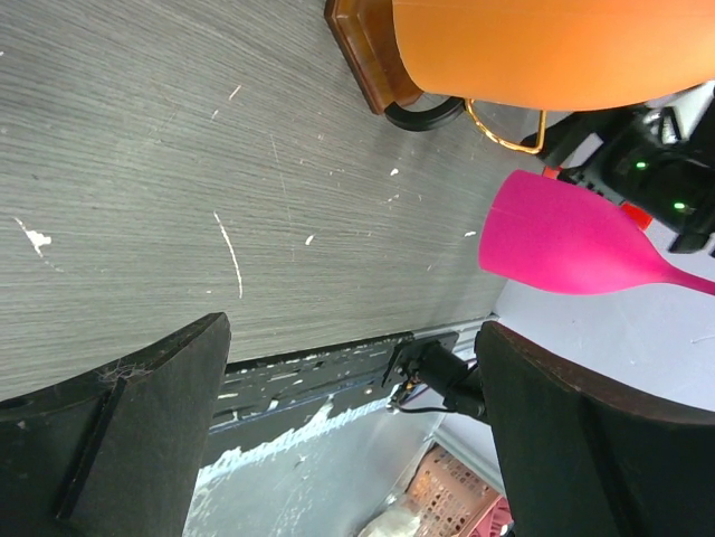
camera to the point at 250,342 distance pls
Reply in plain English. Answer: The z-distance from the camera to the point at 250,342 is 36.9 cm.
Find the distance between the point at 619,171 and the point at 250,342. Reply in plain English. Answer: The distance separating the point at 619,171 and the point at 250,342 is roughly 37.7 cm.
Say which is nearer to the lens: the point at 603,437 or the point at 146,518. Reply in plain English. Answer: In this photo, of the point at 603,437 and the point at 146,518, the one closer to the camera is the point at 603,437.
